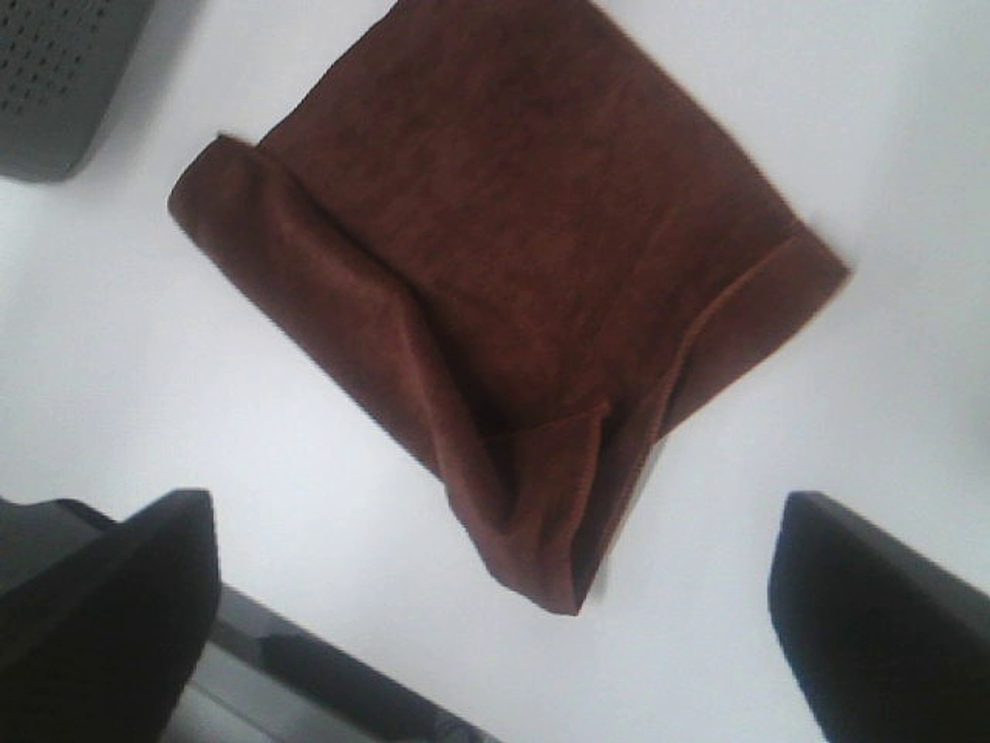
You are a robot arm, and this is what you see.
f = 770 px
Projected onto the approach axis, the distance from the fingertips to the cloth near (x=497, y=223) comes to 28.5 cm.
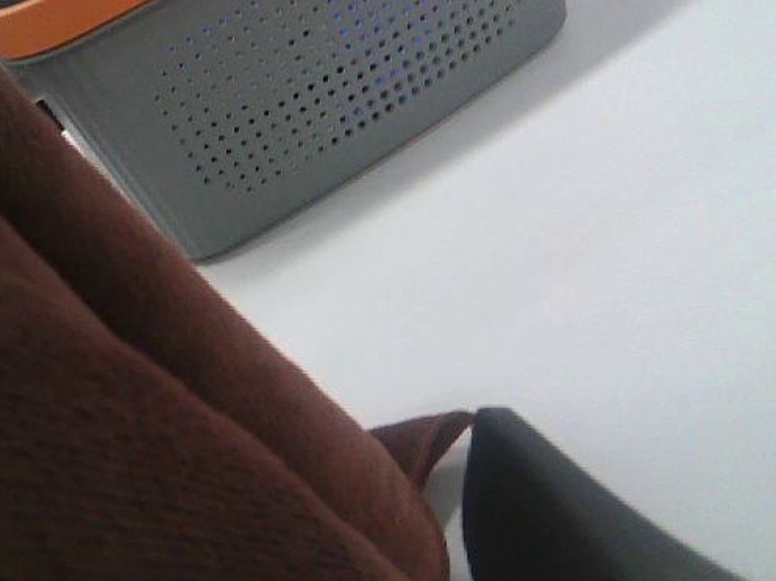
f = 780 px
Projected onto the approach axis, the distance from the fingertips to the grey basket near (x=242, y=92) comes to 23.7 cm.
